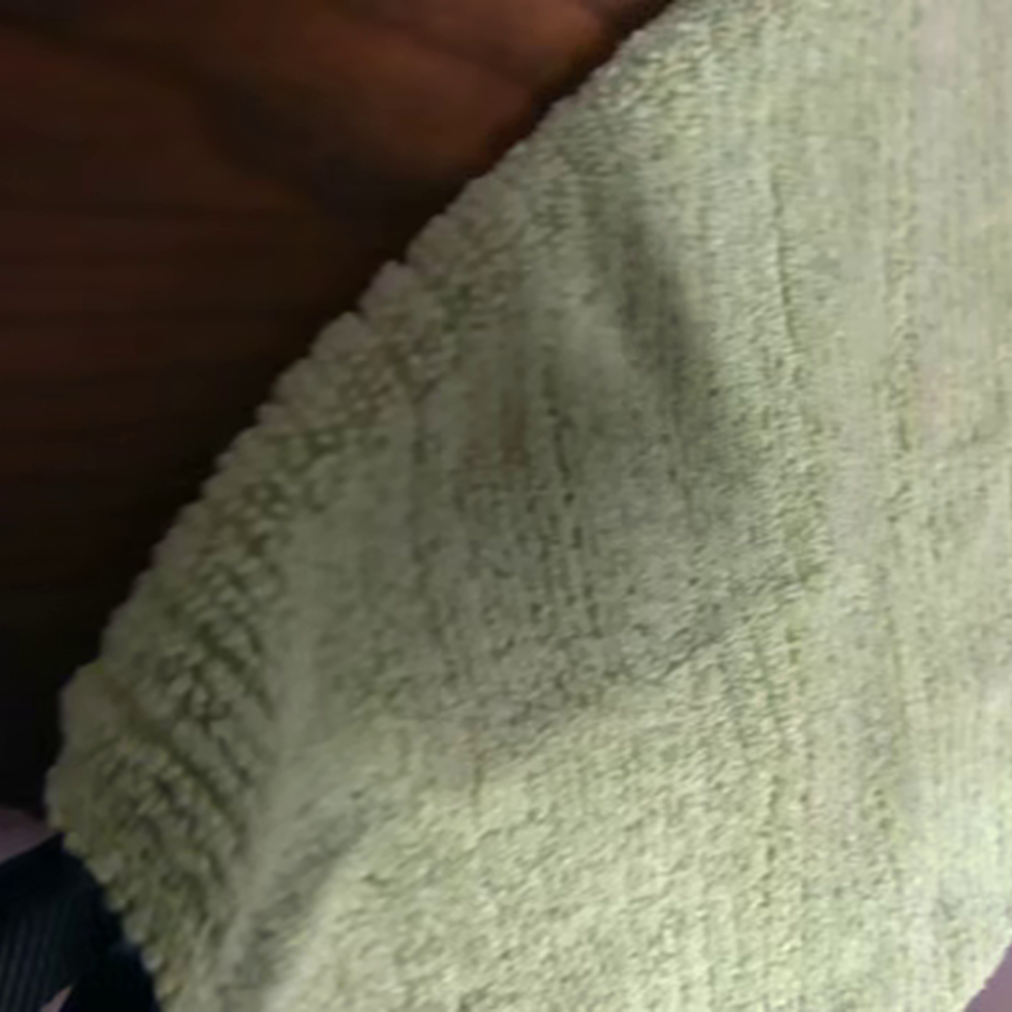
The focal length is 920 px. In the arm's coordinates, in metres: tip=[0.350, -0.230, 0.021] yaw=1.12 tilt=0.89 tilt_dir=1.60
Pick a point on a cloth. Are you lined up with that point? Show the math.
Cloth: at (617, 684)
Where the gripper would land, going straight down: (440, 755)
Offset right in the image ~ 0.031 m
Offset up in the image ~ 0.004 m
Image right, in the arm's axes = (cos(yaw), sin(yaw)) = (cos(1.12), sin(1.12)) = (0.436, 0.900)
Image up, in the arm's axes = (-sin(yaw), cos(yaw)) = (-0.900, 0.436)
Move = offset right * image right + offset up * image up = 0.031 * (0.436, 0.900) + 0.004 * (-0.900, 0.436) = (0.010, 0.030) m
Goal = tip + move = (0.350, -0.230) + (0.010, 0.030) = (0.360, -0.200) m
Length of the move = sqrt(0.010**2 + 0.030**2) = 0.032 m
Lined up (within 0.02 m)? 0.032 >= 0.02, so no
